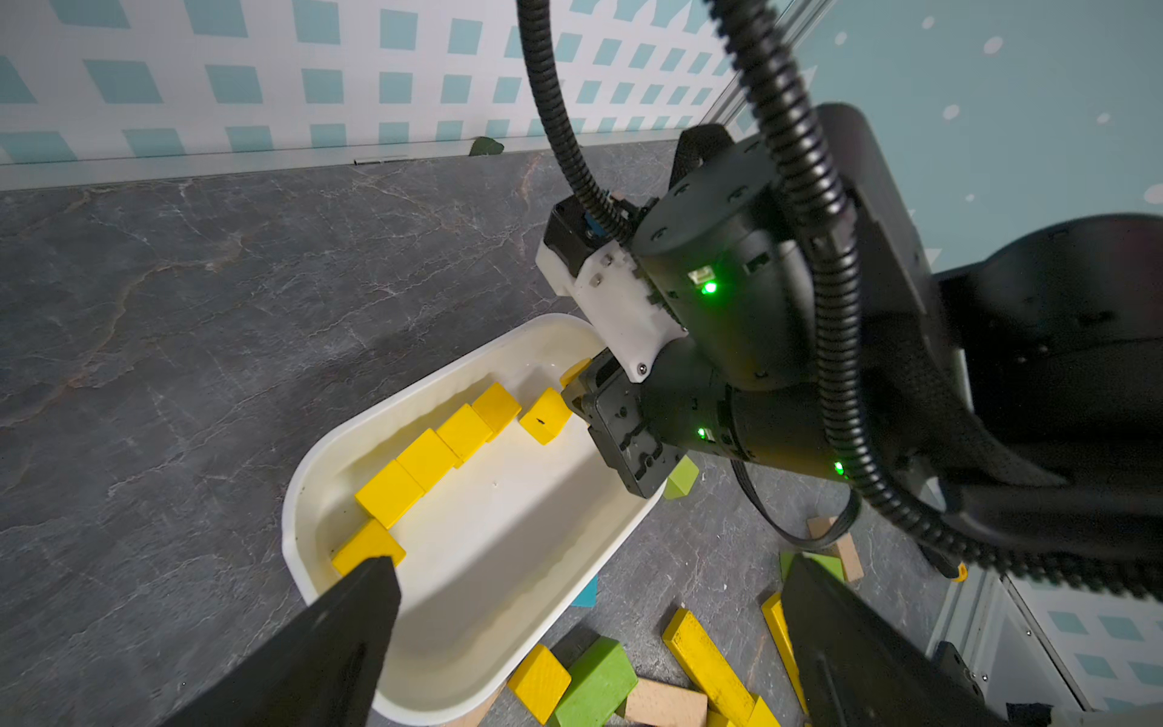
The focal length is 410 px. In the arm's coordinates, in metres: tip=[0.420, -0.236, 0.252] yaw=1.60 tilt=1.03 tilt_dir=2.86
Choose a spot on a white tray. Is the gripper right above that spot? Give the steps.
White tray: pixel (523, 521)
Spot straight below the gripper: (436, 583)
Error right in the picture ≈ 0.059 m
Error up in the picture ≈ 0.040 m
Picture right, in the arm's axes = (cos(yaw), sin(yaw)) = (cos(1.60), sin(1.60)) = (-0.029, 1.000)
Picture up, in the arm's axes = (-sin(yaw), cos(yaw)) = (-1.000, -0.029)
Move = error right × picture right + error up × picture up = 0.059 × (-0.029, 1.000) + 0.040 × (-1.000, -0.029) = (-0.042, 0.058) m
Goal = tip + move = (0.420, -0.236) + (-0.042, 0.058) = (0.378, -0.178) m
Length of the move = √((-0.042)² + 0.058²) = 0.072 m
Lined up (within 0.02 m)? 0.072 ≥ 0.02, so no
